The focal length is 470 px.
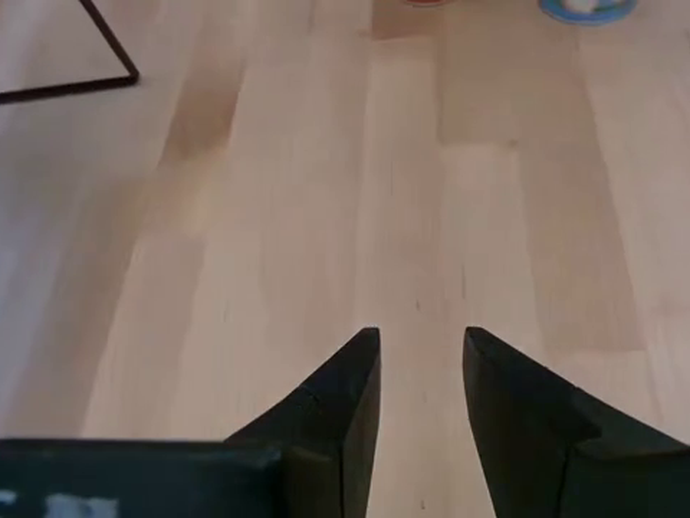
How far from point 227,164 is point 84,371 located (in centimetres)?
14.9

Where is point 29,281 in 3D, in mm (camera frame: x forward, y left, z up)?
(300, 195, -14)

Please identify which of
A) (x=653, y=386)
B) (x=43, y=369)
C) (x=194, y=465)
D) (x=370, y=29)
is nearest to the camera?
(x=194, y=465)

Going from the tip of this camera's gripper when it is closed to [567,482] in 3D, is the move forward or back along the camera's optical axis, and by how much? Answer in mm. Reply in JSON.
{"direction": "back", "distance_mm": 52}

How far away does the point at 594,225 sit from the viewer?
0.241 metres

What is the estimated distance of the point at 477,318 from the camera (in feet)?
0.757

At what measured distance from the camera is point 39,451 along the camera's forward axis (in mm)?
37

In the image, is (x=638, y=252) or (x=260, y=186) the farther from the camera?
(x=260, y=186)

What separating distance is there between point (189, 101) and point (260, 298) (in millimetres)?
175

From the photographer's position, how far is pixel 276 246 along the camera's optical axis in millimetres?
275

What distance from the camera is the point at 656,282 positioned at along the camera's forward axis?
0.220m

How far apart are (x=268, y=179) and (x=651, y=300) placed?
22.6 cm

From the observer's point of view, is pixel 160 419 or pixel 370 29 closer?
pixel 160 419

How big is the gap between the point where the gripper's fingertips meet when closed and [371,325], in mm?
133

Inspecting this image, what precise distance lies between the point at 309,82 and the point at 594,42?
7.68 inches

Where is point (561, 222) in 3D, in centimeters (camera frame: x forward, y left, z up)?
(24.5, -11.8, 2.0)

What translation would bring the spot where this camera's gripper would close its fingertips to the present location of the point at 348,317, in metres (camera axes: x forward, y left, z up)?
(0.137, 0.015, -0.010)

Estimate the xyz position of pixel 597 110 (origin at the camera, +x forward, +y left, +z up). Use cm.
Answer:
(27.4, -15.4, 9.1)

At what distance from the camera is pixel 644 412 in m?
0.195

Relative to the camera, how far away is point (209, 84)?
1.159ft

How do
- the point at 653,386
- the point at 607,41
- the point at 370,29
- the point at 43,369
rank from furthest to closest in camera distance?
the point at 370,29, the point at 607,41, the point at 43,369, the point at 653,386

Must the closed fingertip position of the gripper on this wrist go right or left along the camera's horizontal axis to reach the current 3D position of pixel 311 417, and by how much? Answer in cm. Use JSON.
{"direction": "left", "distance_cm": 2.2}

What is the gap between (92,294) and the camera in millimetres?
285

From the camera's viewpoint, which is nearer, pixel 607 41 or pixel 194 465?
pixel 194 465

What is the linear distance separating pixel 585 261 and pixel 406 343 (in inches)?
4.03

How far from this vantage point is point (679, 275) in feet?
0.718

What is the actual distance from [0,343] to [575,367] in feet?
1.041
